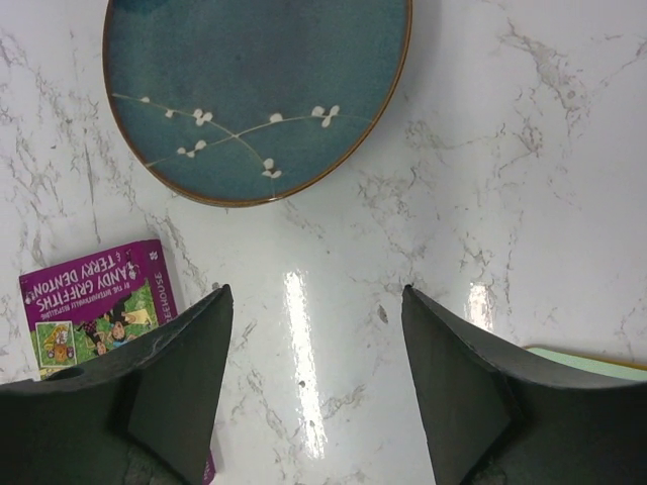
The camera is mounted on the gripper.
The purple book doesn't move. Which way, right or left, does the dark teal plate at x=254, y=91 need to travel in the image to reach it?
left
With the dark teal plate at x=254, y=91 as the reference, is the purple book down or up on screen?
down
